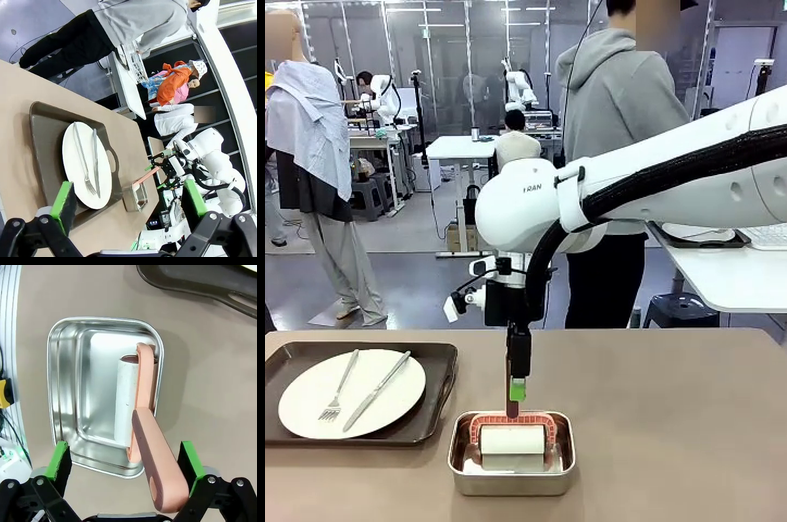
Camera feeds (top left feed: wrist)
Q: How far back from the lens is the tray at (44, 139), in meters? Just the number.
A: 0.418
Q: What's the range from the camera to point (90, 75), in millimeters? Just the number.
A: 2885
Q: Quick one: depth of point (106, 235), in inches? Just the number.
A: 20.7
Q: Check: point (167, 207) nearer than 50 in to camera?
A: No
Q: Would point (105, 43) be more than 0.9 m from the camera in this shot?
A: Yes
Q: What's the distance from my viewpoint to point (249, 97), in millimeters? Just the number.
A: 4044
